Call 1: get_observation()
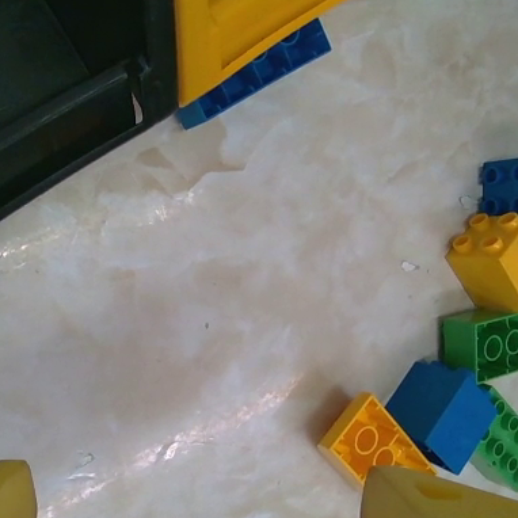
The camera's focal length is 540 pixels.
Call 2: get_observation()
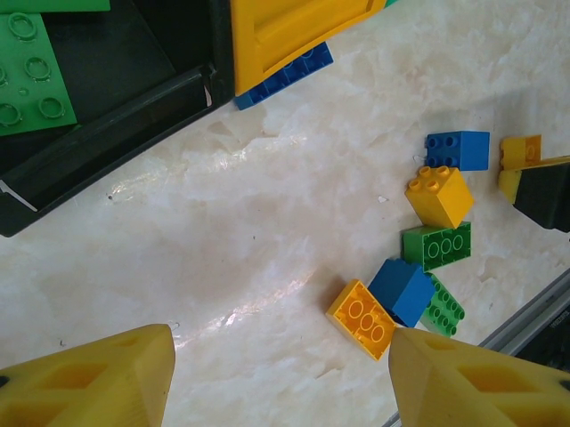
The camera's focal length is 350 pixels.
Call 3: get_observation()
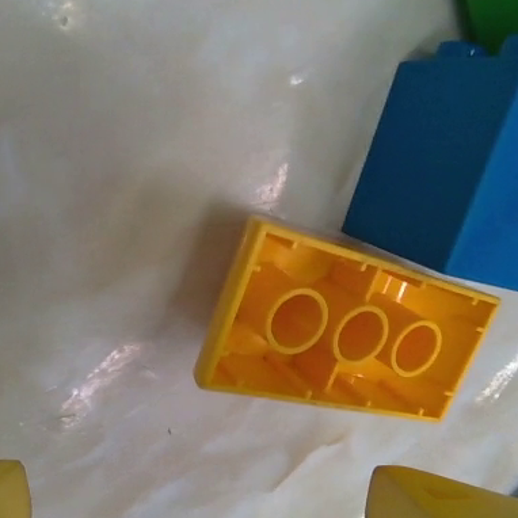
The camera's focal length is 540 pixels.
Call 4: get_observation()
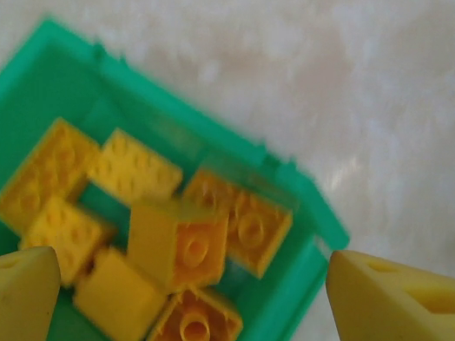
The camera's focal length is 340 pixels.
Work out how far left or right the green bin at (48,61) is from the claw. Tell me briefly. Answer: About 71 mm left.
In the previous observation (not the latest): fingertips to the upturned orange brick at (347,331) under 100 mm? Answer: Yes.
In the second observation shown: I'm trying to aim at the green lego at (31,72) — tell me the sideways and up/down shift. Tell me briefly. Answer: Just 106 mm left and 62 mm up.
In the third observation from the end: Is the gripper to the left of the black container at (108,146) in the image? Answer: No.
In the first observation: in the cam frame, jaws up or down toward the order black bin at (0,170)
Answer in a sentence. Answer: Move up in the image.
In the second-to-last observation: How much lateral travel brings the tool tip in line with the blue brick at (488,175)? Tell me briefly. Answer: Best guess: 49 mm right.
